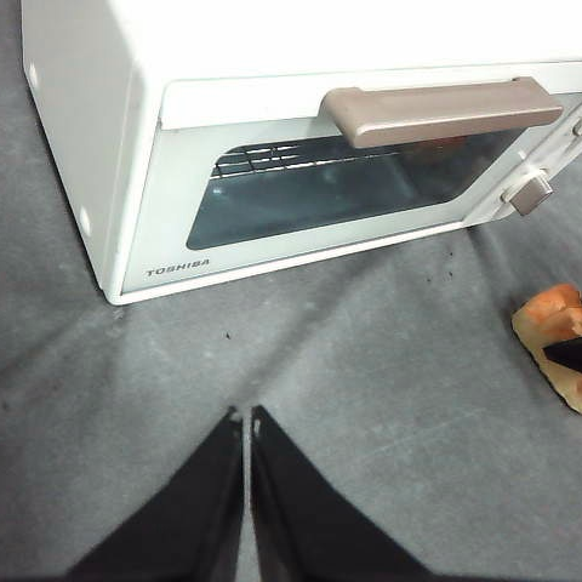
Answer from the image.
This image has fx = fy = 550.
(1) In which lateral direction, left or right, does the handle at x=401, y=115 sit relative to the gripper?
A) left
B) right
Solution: B
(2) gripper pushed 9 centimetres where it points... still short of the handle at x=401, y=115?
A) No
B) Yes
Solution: B
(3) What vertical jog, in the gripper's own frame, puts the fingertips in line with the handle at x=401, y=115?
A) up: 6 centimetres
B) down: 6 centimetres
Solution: A
